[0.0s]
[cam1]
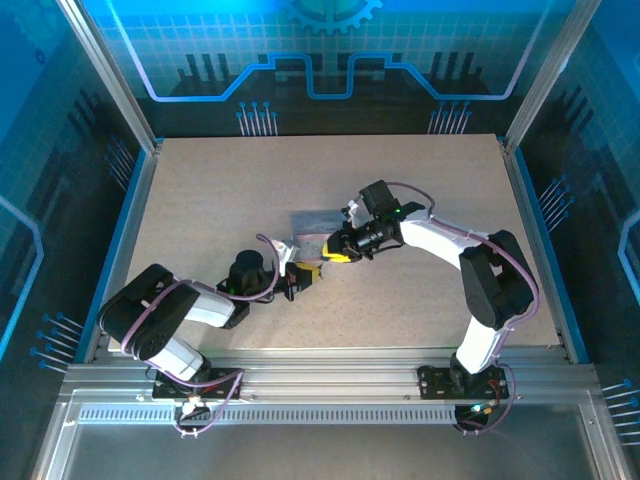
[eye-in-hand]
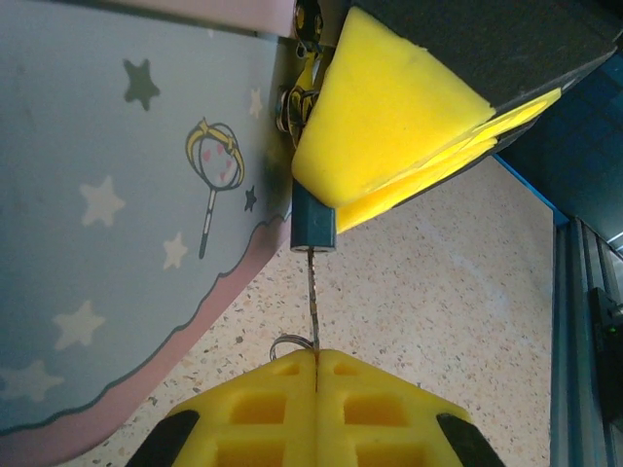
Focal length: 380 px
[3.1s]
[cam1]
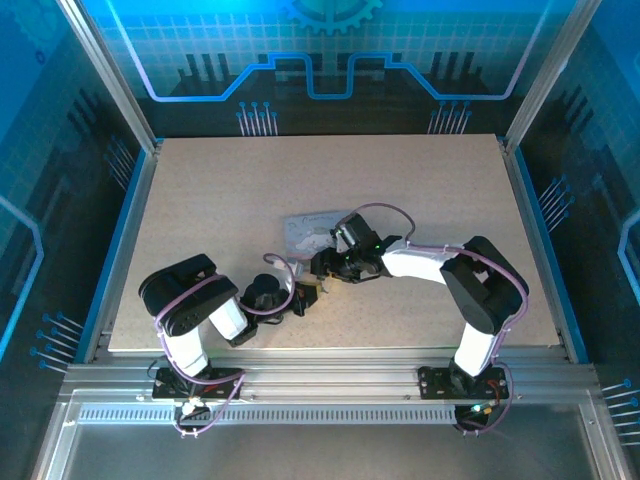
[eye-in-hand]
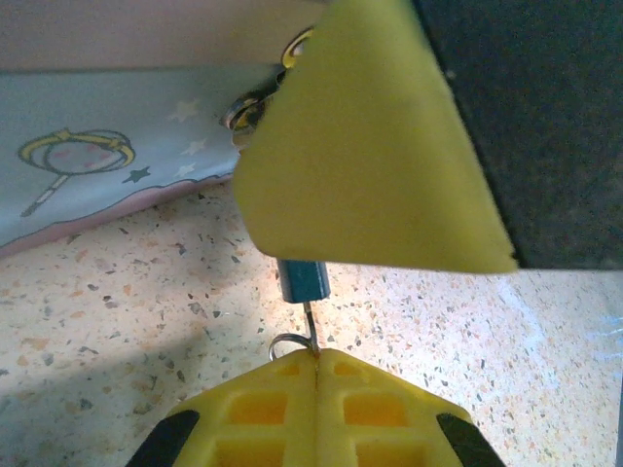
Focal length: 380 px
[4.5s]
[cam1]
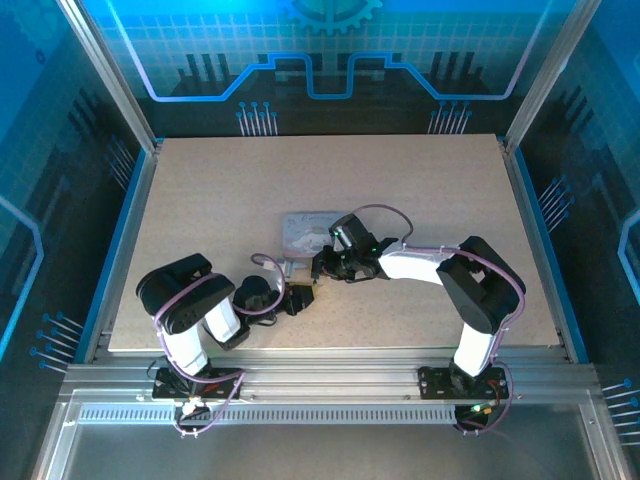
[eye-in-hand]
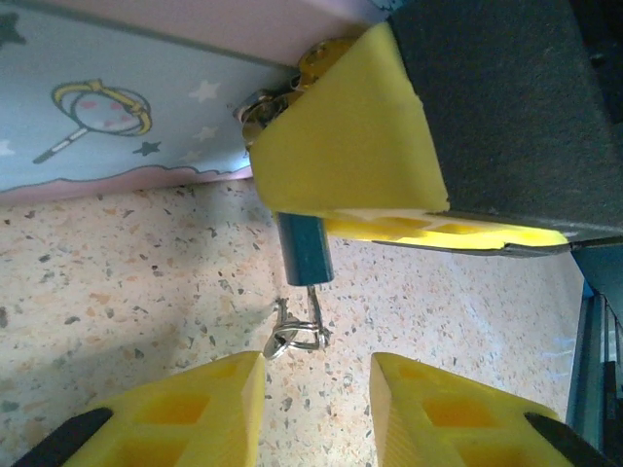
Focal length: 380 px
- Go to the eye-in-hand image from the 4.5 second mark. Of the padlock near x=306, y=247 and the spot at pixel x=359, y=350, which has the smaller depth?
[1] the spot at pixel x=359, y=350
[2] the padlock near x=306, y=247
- [2]
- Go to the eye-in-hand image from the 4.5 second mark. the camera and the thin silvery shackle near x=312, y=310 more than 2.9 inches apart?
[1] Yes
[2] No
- [1]
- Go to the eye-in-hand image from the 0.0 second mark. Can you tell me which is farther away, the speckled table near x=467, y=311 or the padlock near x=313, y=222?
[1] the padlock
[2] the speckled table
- [2]
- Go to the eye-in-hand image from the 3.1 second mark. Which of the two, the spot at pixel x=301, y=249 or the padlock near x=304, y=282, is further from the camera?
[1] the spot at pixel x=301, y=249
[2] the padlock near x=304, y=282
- [2]
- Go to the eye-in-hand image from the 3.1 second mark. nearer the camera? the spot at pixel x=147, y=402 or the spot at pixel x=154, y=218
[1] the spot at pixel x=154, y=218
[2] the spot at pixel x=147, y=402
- [2]
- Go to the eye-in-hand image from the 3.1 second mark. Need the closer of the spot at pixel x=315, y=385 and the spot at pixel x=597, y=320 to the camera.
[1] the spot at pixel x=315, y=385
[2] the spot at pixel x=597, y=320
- [1]
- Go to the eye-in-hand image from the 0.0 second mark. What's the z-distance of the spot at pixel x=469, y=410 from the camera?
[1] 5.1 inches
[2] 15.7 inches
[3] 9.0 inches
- [3]
